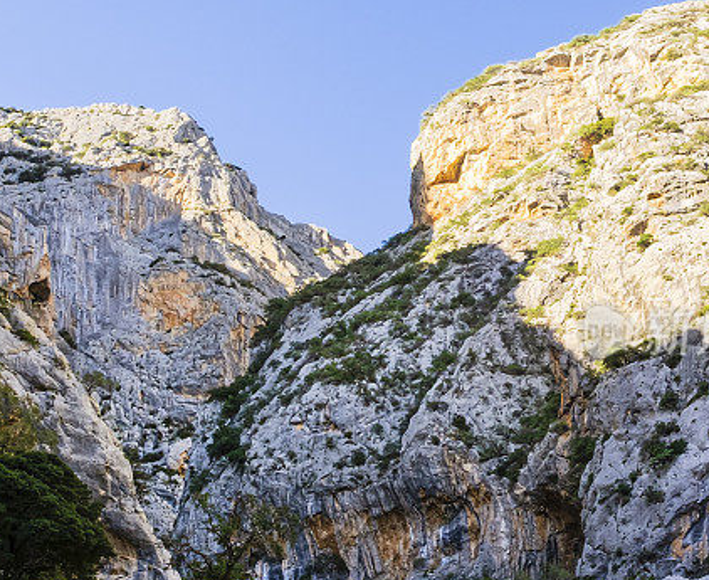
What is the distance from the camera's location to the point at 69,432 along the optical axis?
52.4 metres

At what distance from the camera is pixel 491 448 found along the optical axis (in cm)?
5749

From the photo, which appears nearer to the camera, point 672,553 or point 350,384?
point 672,553

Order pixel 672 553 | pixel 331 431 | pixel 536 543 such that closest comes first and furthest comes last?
pixel 672 553 < pixel 536 543 < pixel 331 431

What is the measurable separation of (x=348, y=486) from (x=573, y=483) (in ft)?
45.7

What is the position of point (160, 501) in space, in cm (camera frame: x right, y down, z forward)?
(-1434, 1567, 6912)

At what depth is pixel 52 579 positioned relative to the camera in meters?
29.4

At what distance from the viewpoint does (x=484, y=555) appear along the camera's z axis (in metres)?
54.6

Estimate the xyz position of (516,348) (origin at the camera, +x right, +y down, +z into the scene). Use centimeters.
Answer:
(1057, 392, 6357)

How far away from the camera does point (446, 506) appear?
2242 inches

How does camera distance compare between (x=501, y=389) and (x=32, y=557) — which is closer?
(x=32, y=557)

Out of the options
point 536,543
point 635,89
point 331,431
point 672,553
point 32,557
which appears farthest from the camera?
point 635,89

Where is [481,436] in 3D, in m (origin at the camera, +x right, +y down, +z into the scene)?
(7.62, 8.89, 58.17)

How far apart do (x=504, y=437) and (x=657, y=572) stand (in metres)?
15.3

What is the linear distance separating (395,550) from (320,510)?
5.45 metres

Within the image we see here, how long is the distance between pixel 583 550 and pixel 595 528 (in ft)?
4.04

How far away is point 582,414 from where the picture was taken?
55.8 m

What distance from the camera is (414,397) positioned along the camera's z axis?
2543 inches

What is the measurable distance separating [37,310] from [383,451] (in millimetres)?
30654

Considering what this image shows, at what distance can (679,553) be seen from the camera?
44608mm

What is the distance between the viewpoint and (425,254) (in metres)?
79.3

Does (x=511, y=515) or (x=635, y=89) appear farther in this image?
(x=635, y=89)

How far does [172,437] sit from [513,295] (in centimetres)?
3046
